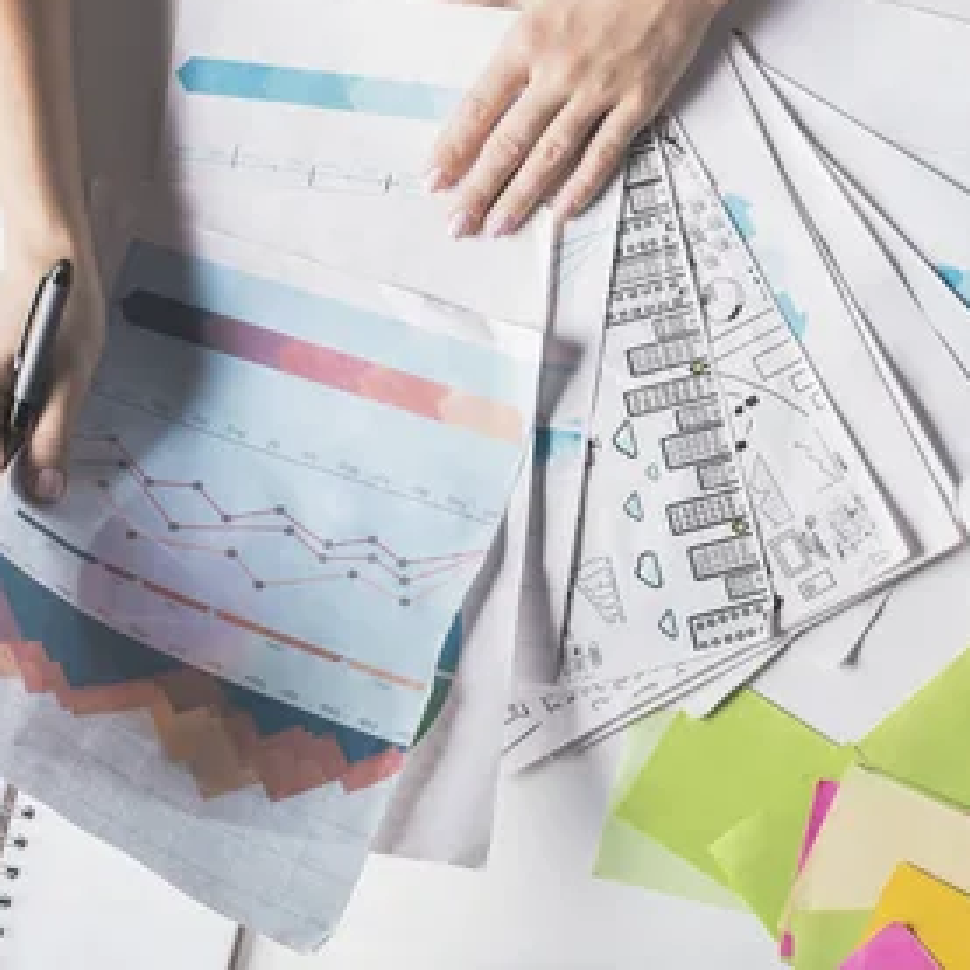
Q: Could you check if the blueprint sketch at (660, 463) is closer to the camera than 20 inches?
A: Nope.
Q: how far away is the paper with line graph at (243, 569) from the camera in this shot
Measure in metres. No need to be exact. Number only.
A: 1.12
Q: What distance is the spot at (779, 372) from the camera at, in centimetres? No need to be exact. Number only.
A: 113
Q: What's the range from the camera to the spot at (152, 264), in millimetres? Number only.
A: 1160
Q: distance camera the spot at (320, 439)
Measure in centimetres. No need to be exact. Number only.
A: 114
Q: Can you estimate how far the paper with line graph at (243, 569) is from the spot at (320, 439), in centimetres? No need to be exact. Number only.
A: 6
